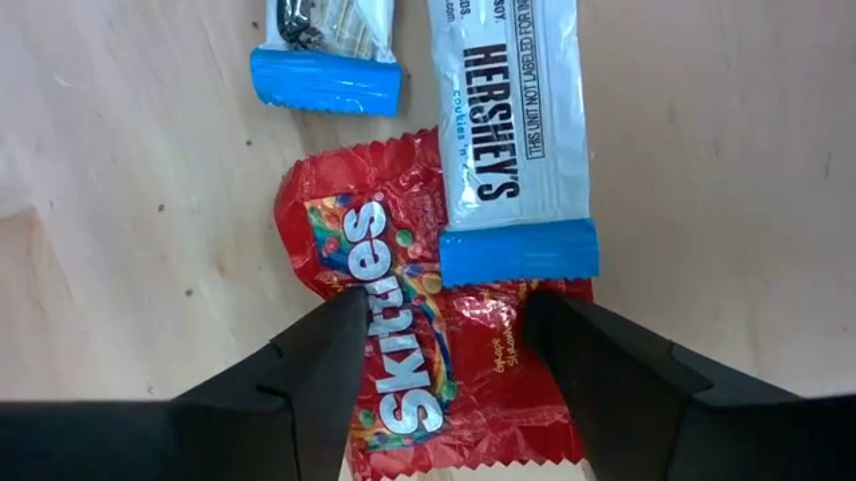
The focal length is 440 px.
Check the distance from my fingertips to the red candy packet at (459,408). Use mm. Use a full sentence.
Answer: The gap from the gripper tips to the red candy packet at (459,408) is around 24 millimeters.
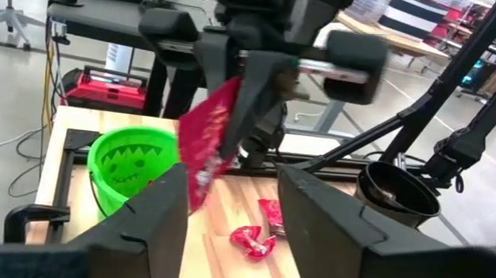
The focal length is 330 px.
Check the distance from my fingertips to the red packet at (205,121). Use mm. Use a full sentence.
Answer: The gap from the gripper tips to the red packet at (205,121) is around 103 millimeters.
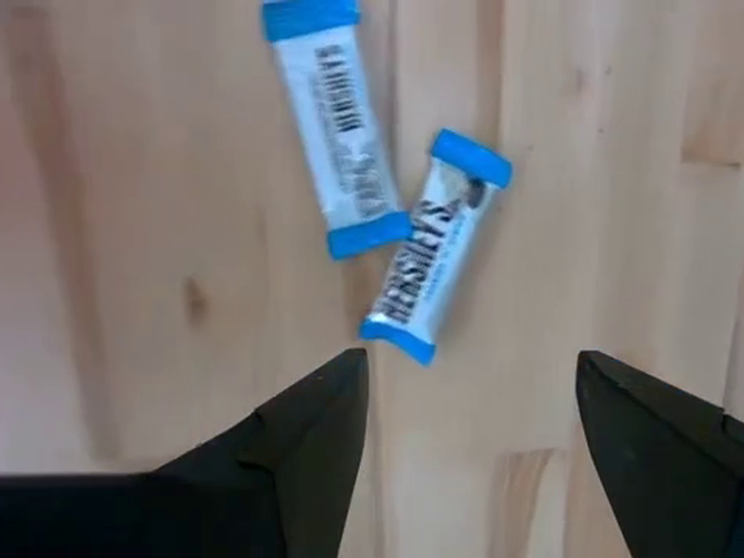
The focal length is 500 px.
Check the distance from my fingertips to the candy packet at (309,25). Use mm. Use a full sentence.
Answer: The gap from the gripper tips to the candy packet at (309,25) is around 142 millimeters.
